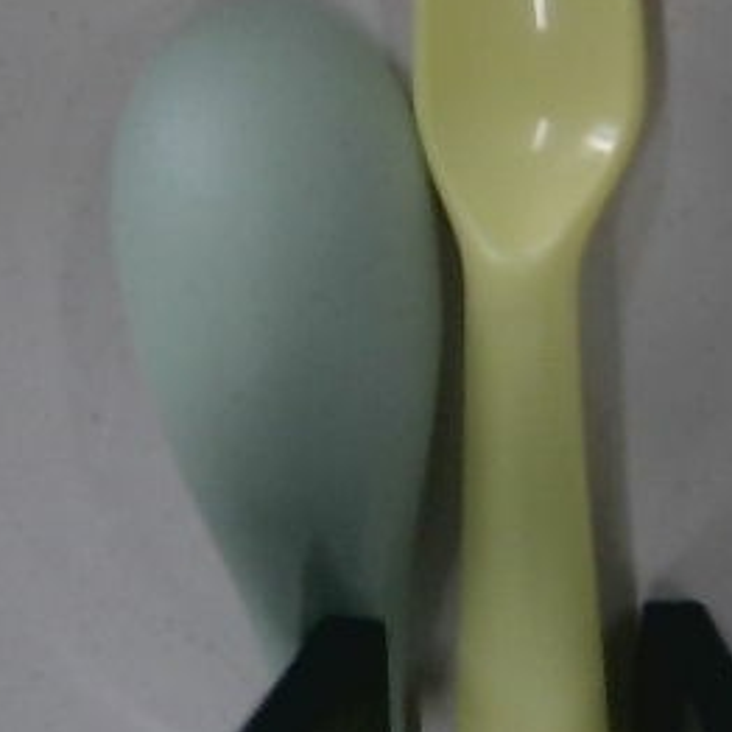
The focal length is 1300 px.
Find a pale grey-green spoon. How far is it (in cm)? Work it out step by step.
Location: (277, 269)
Endpoints: (173, 449), (429, 426)
Size in pixels = sqrt((429 - 173)^2 + (449 - 426)^2) = 257 px
True size: about 2.9 cm
Depth = focal length * true size / size in pixels = 1300 * 2.9 / 257 = 14.7 cm
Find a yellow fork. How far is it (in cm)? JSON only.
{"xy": [529, 185], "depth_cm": 14.0}
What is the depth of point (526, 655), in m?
0.141
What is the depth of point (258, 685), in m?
0.159
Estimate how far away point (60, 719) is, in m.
0.165
